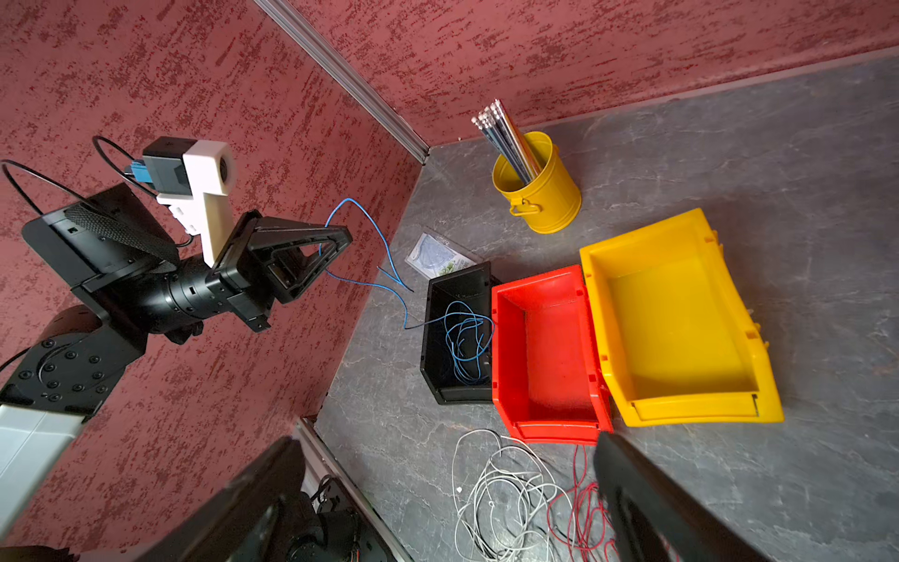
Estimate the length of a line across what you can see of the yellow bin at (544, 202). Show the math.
Physical size ≈ 8.7 cm
Edges: (509, 201), (565, 169)
Apparent size = sqrt((565 - 509)^2 + (201 - 169)^2) = 64 px
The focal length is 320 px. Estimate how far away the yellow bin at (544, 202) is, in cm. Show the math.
Depth = focal length * physical size / apparent size = 320 * 8.7 / 64 = 43.5 cm
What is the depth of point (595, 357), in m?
0.33
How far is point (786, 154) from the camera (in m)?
0.35
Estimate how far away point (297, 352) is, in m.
0.75
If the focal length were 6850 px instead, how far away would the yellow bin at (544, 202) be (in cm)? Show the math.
Depth = focal length * physical size / apparent size = 6850 * 8.7 / 64 = 931.2 cm
